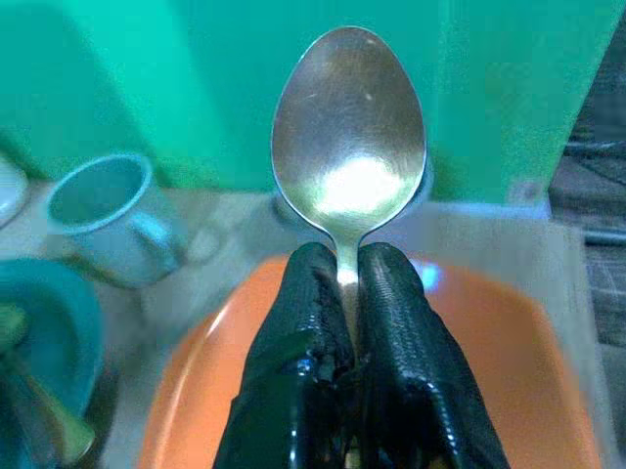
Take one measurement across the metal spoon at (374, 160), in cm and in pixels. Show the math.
Physical size: about 4.4 cm
Edges: (288, 205), (424, 134)
Size in pixels = sqrt((424 - 288)^2 + (205 - 134)^2) = 153 px
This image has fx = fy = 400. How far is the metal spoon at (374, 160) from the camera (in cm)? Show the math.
Distance = focal length * physical size / size in pixels = 400 * 4.4 / 153 = 11.5 cm
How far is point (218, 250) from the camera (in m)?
0.329
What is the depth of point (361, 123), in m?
0.114
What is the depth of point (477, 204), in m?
0.312
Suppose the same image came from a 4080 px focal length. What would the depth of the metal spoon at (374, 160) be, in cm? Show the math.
Distance = focal length * physical size / size in pixels = 4080 * 4.4 / 153 = 117.3 cm
